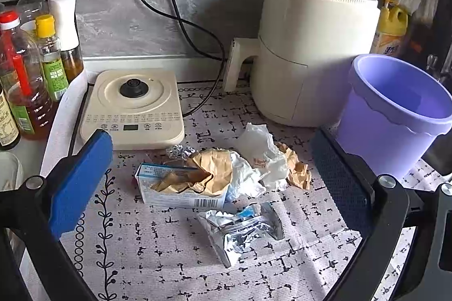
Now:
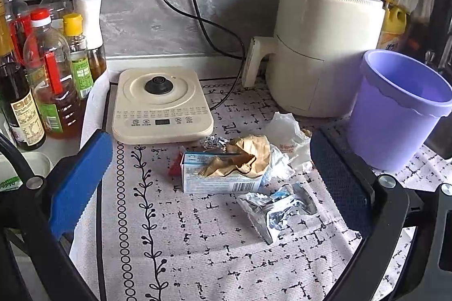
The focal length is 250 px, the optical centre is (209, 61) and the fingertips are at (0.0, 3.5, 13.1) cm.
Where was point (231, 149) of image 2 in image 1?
[191, 162]
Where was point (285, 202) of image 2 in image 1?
[249, 224]
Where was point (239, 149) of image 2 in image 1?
[196, 164]
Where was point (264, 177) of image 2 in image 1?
[229, 194]
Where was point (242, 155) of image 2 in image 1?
[200, 172]
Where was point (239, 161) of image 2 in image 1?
[194, 178]
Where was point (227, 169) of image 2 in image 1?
[181, 186]
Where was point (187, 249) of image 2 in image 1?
[140, 263]
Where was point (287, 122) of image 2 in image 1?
[259, 134]
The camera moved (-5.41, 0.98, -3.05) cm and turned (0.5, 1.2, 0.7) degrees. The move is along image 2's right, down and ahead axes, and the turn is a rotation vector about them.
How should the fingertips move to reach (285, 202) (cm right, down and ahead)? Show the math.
Same point in image 1: (249, 224)
Lens distortion: too large to triangulate
Depth by eye ≈ 26.7 cm
Right of the camera ≈ 9.6 cm
Down from the camera ≈ 17.7 cm
Offset = (right, down, depth) - fingertips = (9.6, 17.7, 26.7) - (0.0, 3.5, 13.1) = (9.6, 14.2, 13.6) cm
If I closed now, would that point be between the fingertips? no
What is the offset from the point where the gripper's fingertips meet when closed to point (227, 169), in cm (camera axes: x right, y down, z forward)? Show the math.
Same point in image 1: (181, 186)
Lens distortion: too large to triangulate
Depth by eye ≈ 26.6 cm
Right of the camera ≈ 2.1 cm
Down from the camera ≈ 12.3 cm
Offset = (right, down, depth) - fingertips = (2.1, 12.3, 26.6) - (0.0, 3.5, 13.1) = (2.1, 8.8, 13.5) cm
If I closed now, would that point be between the fingertips? no
